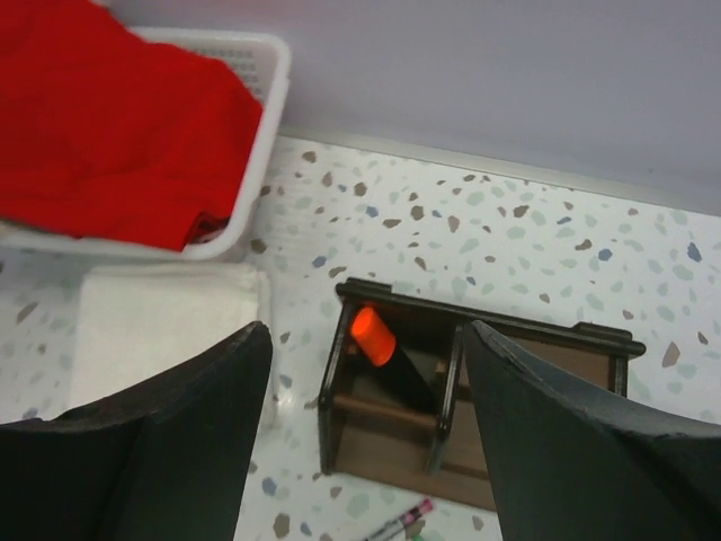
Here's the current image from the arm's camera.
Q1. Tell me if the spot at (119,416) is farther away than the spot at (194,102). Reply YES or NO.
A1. NO

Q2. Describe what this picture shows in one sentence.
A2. Two dark gripper fingers reach over a speckled white surface holding a dark compartmented rack with an orange-and-black object in it, a folded white cloth, a white basket with red fabric, and a thin pen-like item.

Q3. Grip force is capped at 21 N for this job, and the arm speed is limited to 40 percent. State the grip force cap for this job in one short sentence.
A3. The grip force is capped at 21 N.

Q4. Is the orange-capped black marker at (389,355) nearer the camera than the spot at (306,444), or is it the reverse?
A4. orange-capped black marker at (389,355)

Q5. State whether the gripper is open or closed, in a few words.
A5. The gripper is open.

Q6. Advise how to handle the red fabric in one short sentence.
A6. Pinch a loose fold of the fabric and lift it slowly so it doesn't snag on the basket.

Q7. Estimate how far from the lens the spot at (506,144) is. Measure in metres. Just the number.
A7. 0.503

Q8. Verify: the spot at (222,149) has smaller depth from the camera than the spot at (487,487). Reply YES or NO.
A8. NO

